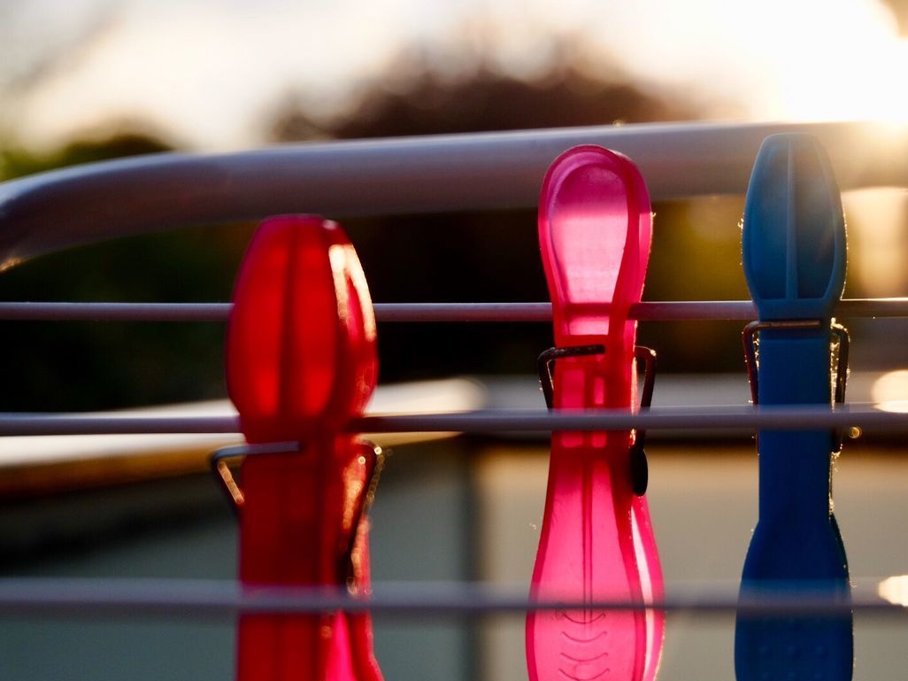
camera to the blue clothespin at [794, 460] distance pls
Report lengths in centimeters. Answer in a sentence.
It's roughly 23.3 cm from the lens.
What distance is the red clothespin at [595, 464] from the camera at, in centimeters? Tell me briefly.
Depth: 23.9 cm.
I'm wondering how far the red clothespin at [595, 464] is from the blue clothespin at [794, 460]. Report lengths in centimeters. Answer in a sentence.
They're about 2.7 cm apart.
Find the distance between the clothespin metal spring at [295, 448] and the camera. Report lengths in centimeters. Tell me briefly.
Around 22.2 cm.
